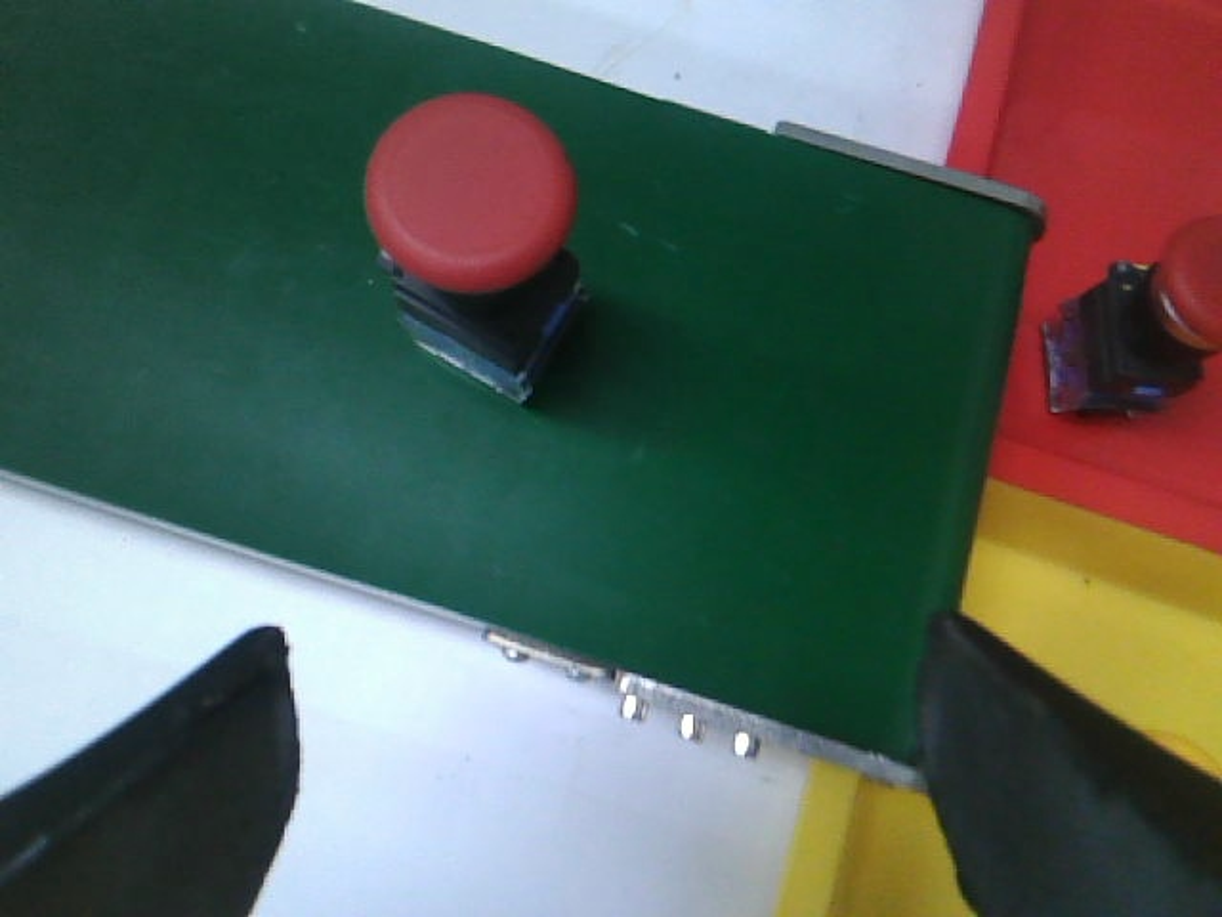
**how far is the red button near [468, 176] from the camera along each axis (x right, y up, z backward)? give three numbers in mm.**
-24, 46, -168

